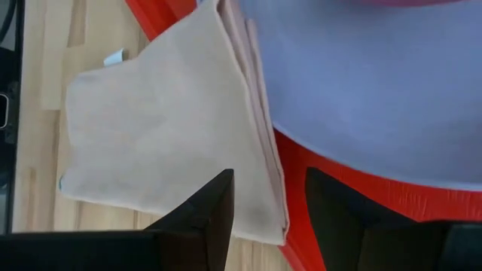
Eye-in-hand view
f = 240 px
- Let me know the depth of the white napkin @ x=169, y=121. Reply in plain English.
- That's 6.7 in.
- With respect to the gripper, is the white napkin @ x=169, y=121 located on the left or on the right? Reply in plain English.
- I'd say left.
